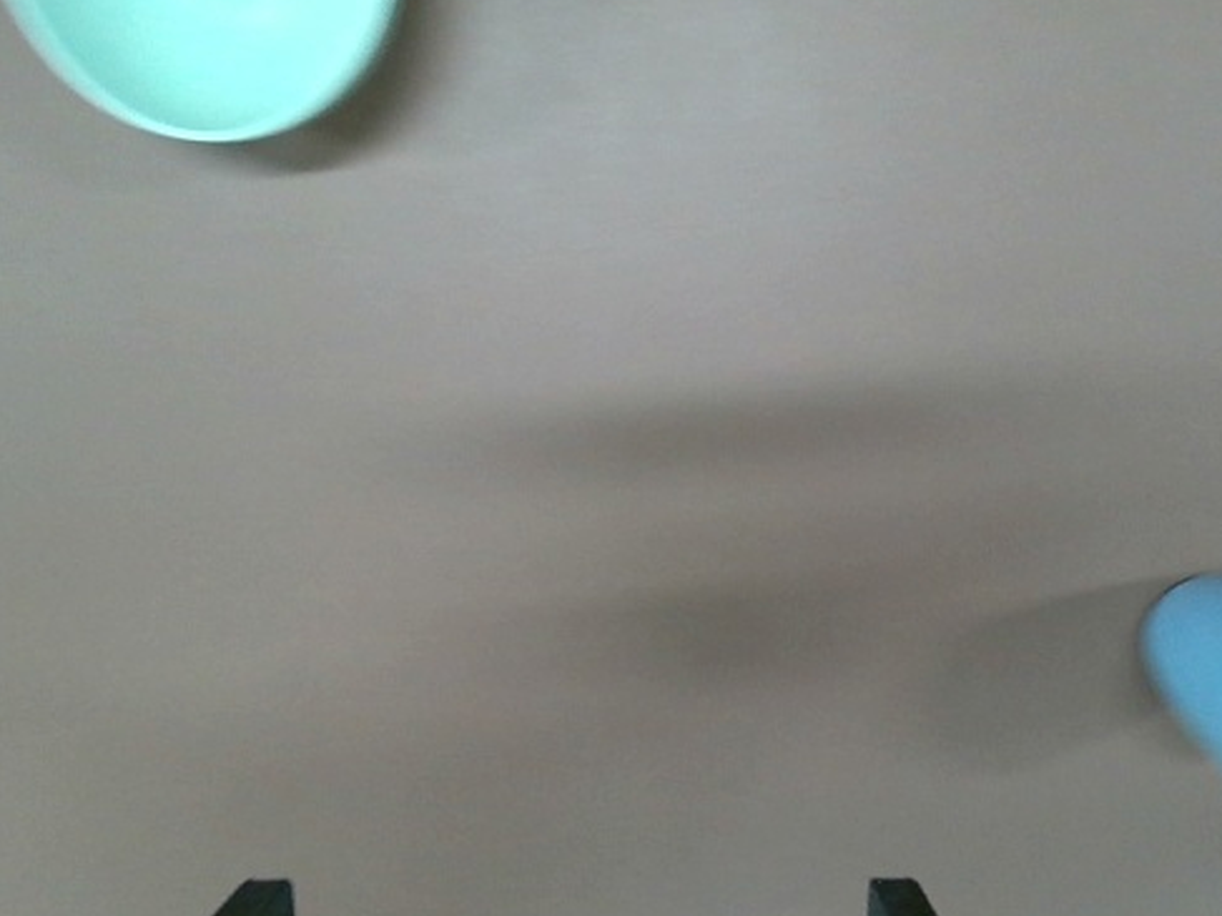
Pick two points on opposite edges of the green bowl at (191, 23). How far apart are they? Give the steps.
Real span: about 12.5 cm
Edges: (21, 31), (392, 31)
Span in pixels = 392 - 21 = 371 px
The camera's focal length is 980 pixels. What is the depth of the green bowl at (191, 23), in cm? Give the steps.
Distance from the camera = focal length * real span / span in pixels = 980 * 12.5 / 371 = 33.0 cm
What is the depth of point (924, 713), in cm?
45.3
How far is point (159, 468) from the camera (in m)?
0.428
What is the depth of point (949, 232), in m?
0.391
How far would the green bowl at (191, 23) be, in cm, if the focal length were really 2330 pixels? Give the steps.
Distance from the camera = focal length * real span / span in pixels = 2330 * 12.5 / 371 = 78.5 cm
